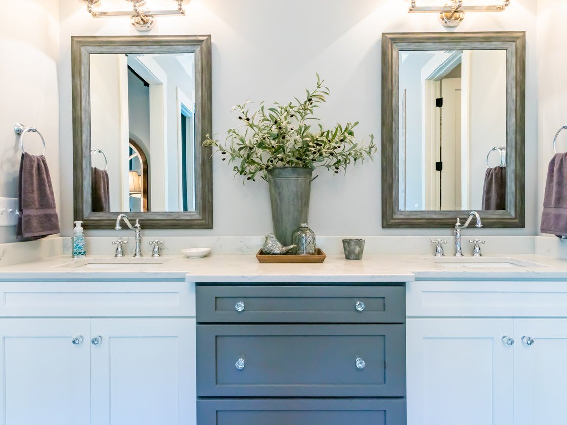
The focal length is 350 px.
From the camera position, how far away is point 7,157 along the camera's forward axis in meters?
1.50

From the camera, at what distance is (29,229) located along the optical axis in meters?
1.50

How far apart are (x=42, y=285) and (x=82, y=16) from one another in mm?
1371

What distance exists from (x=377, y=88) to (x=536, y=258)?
3.61 ft

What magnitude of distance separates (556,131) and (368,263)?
107cm

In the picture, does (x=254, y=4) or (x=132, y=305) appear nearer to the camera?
(x=132, y=305)

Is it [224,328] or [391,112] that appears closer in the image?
[224,328]

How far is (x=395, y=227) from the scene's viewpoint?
1786 mm

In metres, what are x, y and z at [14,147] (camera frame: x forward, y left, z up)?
(1.53, 1.16, 0.28)

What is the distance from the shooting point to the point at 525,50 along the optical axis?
1.77 meters

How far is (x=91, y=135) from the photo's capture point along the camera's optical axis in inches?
72.1

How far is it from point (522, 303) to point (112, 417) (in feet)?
5.12

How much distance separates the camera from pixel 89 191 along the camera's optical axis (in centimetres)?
182

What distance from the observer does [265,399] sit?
125cm

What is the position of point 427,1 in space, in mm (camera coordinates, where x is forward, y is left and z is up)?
(1773, -722, 1058)

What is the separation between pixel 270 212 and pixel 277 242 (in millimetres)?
254

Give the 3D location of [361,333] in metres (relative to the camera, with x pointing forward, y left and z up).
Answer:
(1.25, -0.28, -0.43)

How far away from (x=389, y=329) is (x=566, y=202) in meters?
0.93

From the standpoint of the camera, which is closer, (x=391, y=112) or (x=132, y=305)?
(x=132, y=305)

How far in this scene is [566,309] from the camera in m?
1.27

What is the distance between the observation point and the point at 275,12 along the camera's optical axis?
70.1 inches
